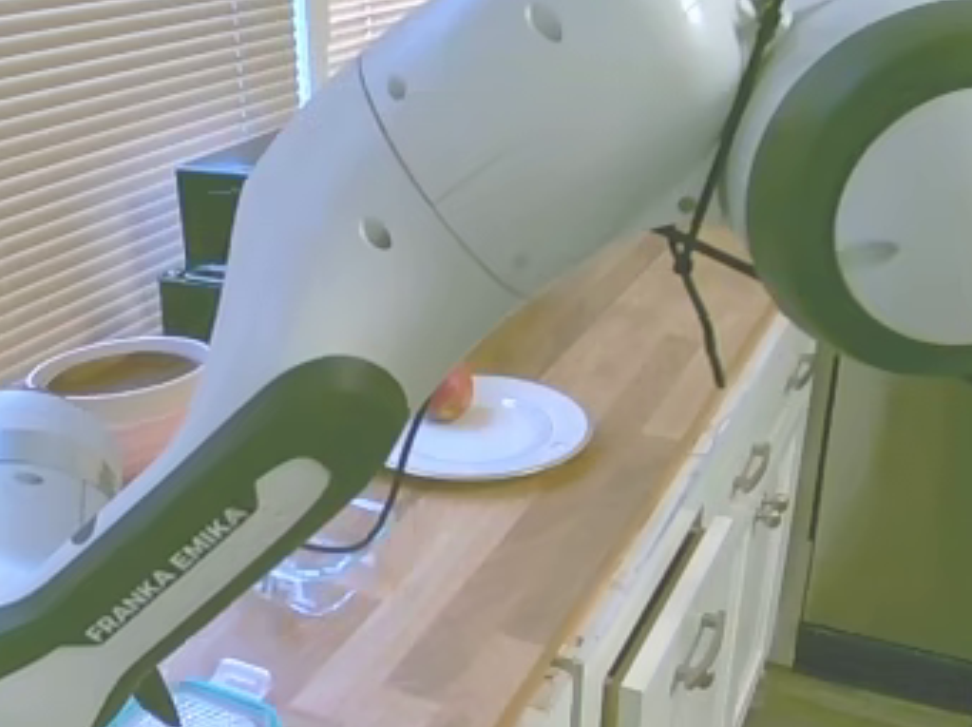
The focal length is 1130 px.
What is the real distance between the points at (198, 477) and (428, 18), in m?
0.175
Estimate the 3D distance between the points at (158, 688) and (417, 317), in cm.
42.3
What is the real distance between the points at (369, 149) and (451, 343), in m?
0.076
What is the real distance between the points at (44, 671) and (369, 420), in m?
0.161
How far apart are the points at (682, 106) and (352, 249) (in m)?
0.114
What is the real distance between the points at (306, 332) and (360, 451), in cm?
4.7
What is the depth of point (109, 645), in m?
0.434
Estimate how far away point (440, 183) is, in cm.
37.0
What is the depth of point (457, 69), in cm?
36.3
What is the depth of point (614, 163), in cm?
36.3
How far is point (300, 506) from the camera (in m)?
0.411
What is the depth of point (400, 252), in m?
0.382
